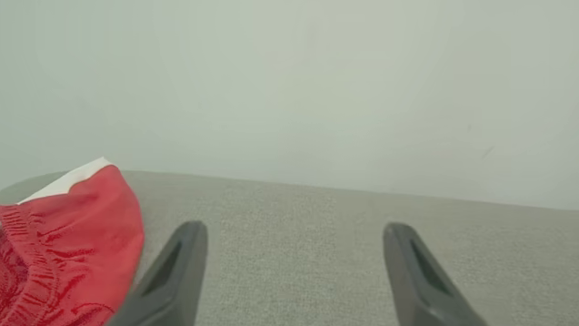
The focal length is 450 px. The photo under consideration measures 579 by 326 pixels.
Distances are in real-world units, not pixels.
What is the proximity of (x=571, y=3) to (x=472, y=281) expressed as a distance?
0.423m

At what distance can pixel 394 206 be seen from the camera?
0.430m

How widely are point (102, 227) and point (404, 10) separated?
44.2cm

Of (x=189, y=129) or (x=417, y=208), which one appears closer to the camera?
(x=417, y=208)

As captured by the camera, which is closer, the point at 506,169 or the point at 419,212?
the point at 419,212

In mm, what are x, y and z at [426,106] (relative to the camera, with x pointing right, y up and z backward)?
(184, 75, -608)

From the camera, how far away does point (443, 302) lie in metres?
0.078

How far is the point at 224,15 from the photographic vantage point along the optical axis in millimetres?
576

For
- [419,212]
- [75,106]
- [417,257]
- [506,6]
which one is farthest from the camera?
[75,106]

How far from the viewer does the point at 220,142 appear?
640mm

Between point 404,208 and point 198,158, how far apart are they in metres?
0.337

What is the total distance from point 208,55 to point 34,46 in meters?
0.243

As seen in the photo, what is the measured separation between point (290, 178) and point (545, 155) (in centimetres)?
35.9

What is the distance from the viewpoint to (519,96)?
597 mm

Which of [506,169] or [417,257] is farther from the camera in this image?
[506,169]

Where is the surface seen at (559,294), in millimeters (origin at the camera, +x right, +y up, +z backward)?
(192, -93, -311)

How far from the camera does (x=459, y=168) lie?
63.9 centimetres

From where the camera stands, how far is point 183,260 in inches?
3.55

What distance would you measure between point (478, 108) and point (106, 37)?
50.7cm

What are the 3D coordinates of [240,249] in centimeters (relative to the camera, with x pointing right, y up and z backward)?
(-3.8, -6.7, -33.8)

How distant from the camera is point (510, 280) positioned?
1.051 ft

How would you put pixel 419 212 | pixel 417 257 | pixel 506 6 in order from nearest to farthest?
pixel 417 257, pixel 419 212, pixel 506 6

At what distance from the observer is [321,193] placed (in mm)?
444
